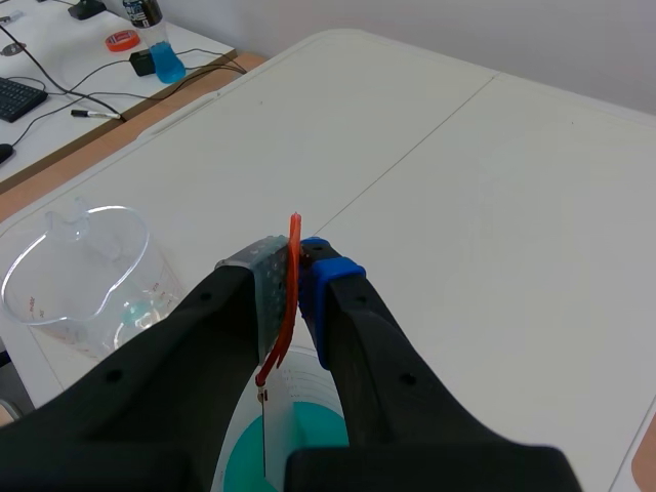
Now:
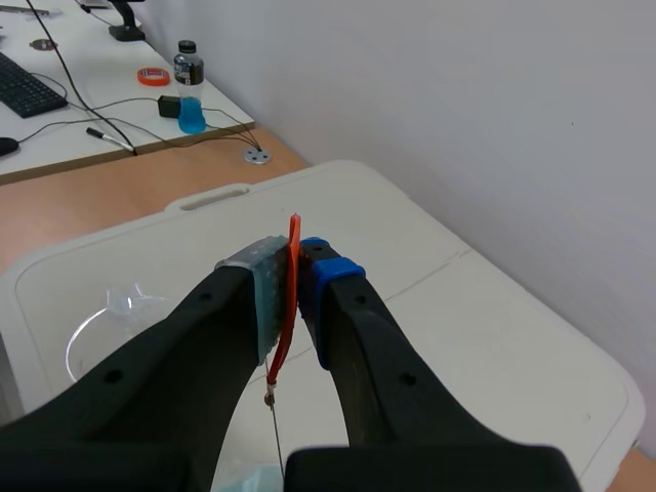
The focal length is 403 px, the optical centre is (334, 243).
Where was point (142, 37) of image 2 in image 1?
[103, 7]
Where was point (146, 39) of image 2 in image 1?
[107, 8]
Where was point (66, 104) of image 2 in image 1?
[46, 95]
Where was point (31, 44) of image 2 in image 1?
[1, 53]
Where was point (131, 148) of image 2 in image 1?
[118, 115]
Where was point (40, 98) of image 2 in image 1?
[21, 98]
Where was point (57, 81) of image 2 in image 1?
[33, 77]
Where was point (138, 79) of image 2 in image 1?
[108, 48]
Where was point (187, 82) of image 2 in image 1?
[145, 24]
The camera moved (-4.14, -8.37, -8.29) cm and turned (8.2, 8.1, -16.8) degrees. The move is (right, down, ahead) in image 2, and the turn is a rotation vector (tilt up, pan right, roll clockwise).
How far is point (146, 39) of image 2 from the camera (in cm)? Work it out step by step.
In image 1: (107, 8)
Lens distortion: small
Corrected for the turn = (107, 8) rotated by (-8.2, -8.1, 16.8) degrees = (121, 3)
Parallax in y = 3 - 39 = -36 px
Pixels from centre = 3 - 243 = -240 px
Depth = (focal length * move down - pixels from centre * move ahead) / parallax = (403 * (-8.37) - (-240) * (-8.29)) / (-36) = (-3373.11 - 1989.6) / (-36) = -5362.71 / (-36) = 149.0 cm
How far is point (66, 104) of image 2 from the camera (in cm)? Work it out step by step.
In image 1: (46, 95)
Lens distortion: small
Corrected for the turn = (46, 95) rotated by (-8.2, -8.1, 16.8) degrees = (24, 57)
Parallax in y = 57 - 104 = -47 px
Pixels from centre = 57 - 243 = -186 px
Depth = (focal length * move down - pixels from centre * move ahead) / parallax = (403 * (-8.37) - (-186) * (-8.29)) / (-47) = (-3373.11 - 1541.94) / (-47) = -4915.05 / (-47) = 104.6 cm
